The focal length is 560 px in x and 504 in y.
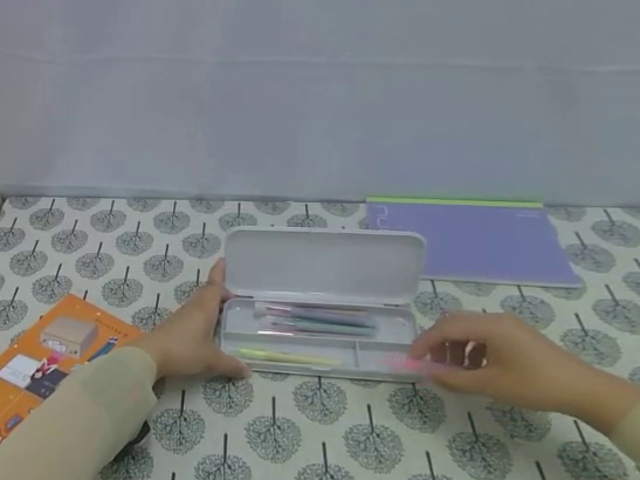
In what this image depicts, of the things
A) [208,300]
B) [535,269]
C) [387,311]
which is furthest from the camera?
[535,269]

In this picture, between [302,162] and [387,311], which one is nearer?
[387,311]

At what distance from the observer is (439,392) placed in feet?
1.918

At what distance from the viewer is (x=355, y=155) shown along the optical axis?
75.4 centimetres

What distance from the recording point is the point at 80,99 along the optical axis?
0.656 m

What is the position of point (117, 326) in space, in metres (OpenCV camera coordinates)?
(-0.216, 0.106, 0.579)

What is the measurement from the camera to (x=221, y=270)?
0.594 m

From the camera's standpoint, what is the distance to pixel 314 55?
0.671 metres

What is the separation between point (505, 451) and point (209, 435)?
258 millimetres

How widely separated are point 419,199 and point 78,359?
481mm

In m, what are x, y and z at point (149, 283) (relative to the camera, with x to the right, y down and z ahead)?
(-0.197, 0.058, 0.643)

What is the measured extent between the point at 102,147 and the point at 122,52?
14.4 cm

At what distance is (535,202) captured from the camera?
799mm

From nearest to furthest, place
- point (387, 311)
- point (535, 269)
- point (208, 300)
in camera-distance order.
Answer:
point (208, 300) → point (387, 311) → point (535, 269)

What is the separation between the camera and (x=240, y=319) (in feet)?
1.990

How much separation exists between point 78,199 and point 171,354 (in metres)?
0.362

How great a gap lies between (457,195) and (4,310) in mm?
582

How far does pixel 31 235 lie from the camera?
676 mm

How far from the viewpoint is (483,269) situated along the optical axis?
713mm

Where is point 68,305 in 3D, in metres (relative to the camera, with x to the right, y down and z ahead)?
(-0.281, 0.084, 0.593)

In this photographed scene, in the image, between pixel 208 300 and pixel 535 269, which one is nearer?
pixel 208 300

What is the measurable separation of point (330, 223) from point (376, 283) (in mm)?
146

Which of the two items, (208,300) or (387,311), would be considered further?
(387,311)
